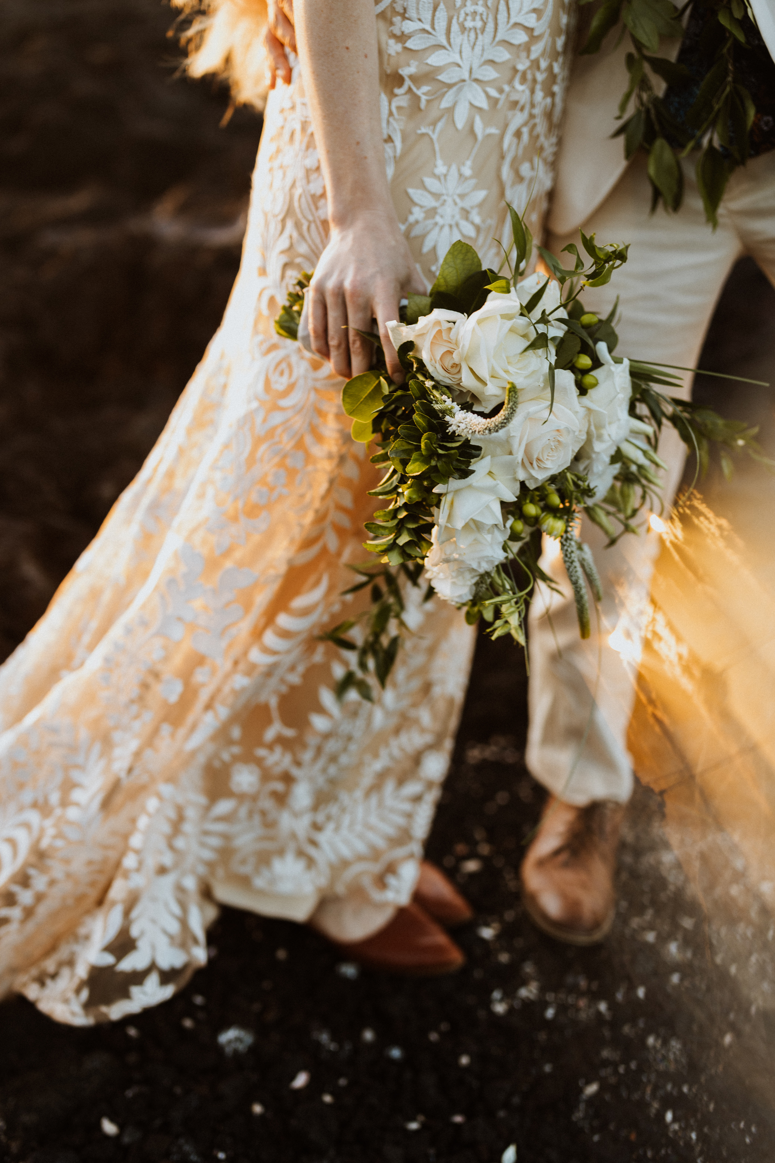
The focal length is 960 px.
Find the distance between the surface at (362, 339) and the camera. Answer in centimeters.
Its depth is about 79 centimeters.
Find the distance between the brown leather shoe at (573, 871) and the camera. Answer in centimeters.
Its depth is about 124 centimeters.
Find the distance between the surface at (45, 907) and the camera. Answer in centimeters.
Its depth is about 103 centimeters.
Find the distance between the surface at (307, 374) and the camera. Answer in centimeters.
Its depth is about 93 centimeters.
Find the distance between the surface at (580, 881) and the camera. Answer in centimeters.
Its depth is about 123 centimeters.
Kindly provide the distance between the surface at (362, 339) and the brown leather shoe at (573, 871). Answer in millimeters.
That's roughly 774 millimeters.
